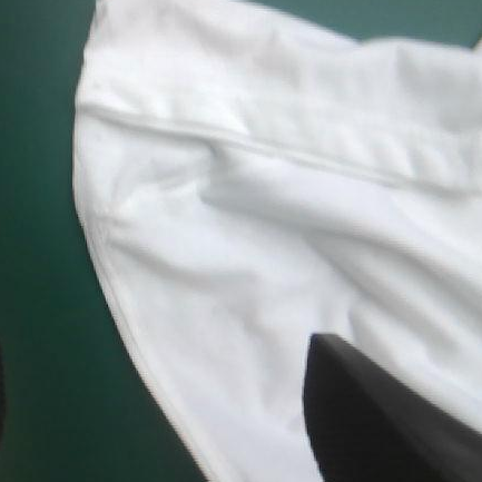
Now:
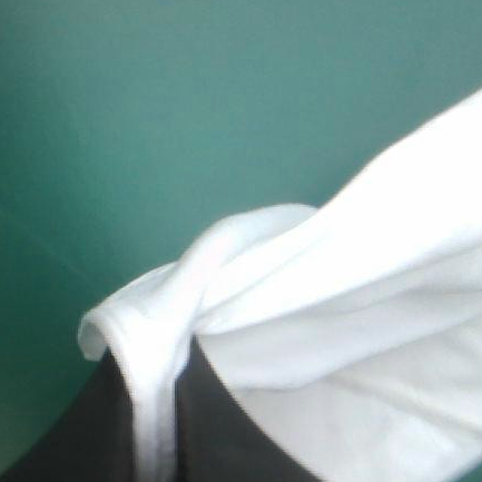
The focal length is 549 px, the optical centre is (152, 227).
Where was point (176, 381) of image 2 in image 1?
moved
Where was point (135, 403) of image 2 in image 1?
moved
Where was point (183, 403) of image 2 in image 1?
on the gripper
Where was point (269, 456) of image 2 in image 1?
on the gripper
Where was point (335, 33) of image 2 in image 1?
out of view
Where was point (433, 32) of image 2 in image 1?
out of view
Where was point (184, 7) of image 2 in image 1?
out of view
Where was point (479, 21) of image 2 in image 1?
out of view
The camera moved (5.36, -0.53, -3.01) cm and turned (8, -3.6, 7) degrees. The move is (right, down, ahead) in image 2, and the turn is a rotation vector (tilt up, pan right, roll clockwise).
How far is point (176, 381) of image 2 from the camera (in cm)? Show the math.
Same point in image 1: it moved, so can't triangulate
Estimated depth ≈ 9.5 cm
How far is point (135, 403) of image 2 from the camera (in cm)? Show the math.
Same point in image 1: it moved, so can't triangulate
Estimated depth ≈ 8.9 cm
